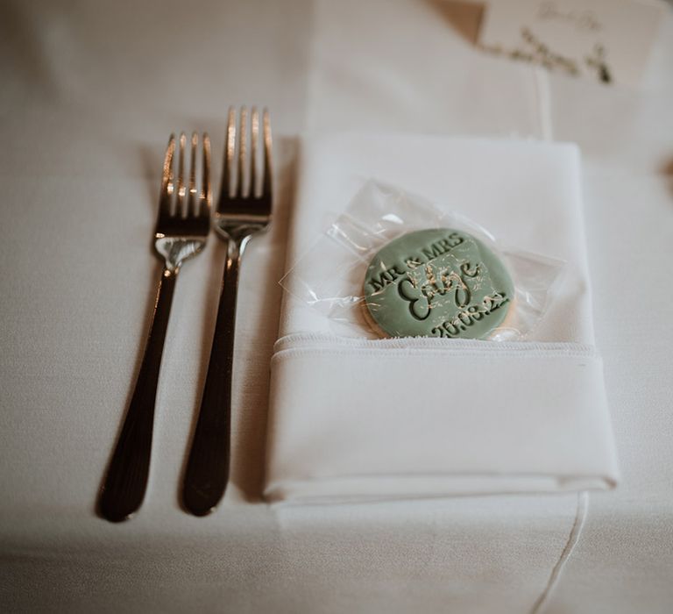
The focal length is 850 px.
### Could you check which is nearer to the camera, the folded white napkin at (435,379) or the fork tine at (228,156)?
folded white napkin

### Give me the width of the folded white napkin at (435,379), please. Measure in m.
0.151

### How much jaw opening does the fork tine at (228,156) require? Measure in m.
0.005

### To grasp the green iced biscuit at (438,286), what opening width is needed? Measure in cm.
6.7

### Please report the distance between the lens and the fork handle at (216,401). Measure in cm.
37.1

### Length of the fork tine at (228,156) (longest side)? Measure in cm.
5.0

